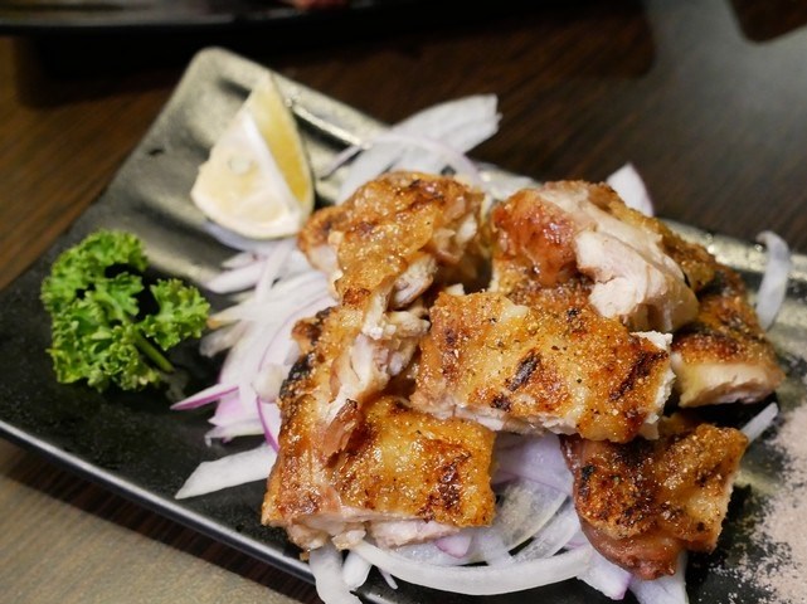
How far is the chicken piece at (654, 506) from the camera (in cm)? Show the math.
Edges: (562, 445), (747, 445)
Real size: about 5.2 cm
Size in pixels = 747 - 562 = 185 px
Focal length: about 1050 px
Distance = focal length * real size / size in pixels = 1050 * 5.2 / 185 = 29.5 cm
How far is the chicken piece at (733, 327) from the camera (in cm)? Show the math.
Edges: (725, 266), (725, 403)
Real size: about 4.3 cm
Size in pixels = 403 - 266 = 137 px
Distance = focal length * real size / size in pixels = 1050 * 4.3 / 137 = 33.0 cm
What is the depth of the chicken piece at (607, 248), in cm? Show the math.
Edges: (516, 192), (687, 323)
Real size: about 6.7 cm
Size in pixels = sqrt((687 - 516)^2 + (323 - 192)^2) = 215 px
Distance = focal length * real size / size in pixels = 1050 * 6.7 / 215 = 32.7 cm
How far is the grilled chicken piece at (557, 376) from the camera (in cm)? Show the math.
Edges: (419, 342), (670, 393)
Real size: about 7.3 cm
Size in pixels = sqrt((670 - 419)^2 + (393 - 342)^2) = 256 px
Distance = focal length * real size / size in pixels = 1050 * 7.3 / 256 = 29.9 cm
